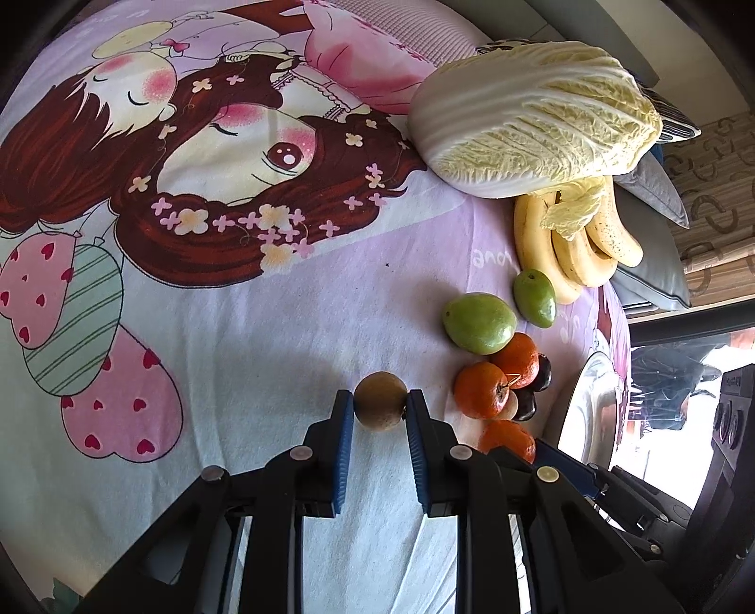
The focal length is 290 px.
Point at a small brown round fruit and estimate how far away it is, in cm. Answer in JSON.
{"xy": [381, 393], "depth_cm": 12.2}
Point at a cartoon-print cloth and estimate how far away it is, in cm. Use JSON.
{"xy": [229, 235], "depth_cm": 12.3}
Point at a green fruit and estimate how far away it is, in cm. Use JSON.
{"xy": [478, 320], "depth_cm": 16.1}
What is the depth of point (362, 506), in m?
0.14
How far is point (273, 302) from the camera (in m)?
0.13
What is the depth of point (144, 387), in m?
0.09
